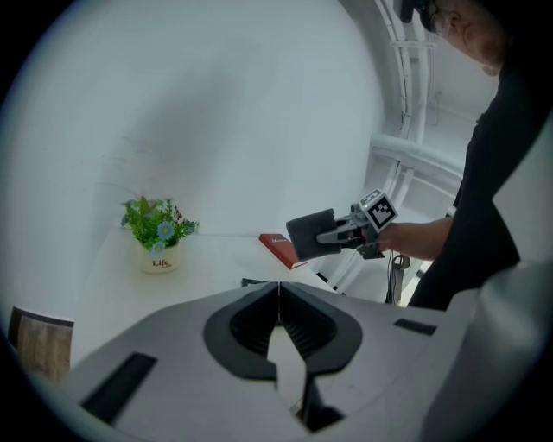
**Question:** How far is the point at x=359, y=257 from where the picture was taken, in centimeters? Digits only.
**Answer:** 140.7

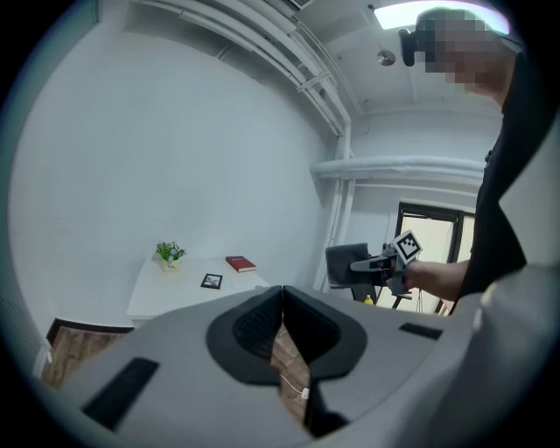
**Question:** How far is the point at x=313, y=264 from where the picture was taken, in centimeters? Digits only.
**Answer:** 208.4

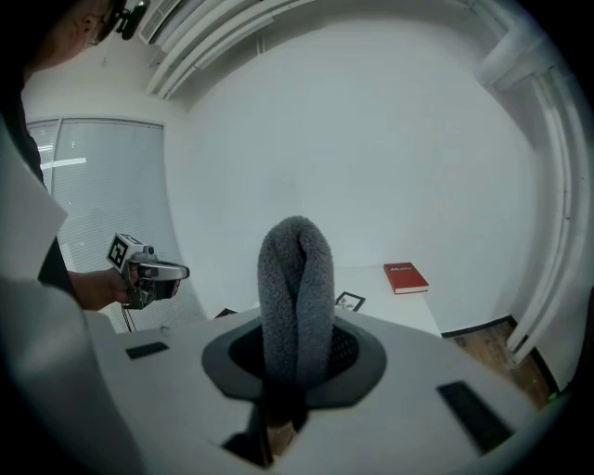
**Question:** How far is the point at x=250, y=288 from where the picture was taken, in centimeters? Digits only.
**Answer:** 117.8

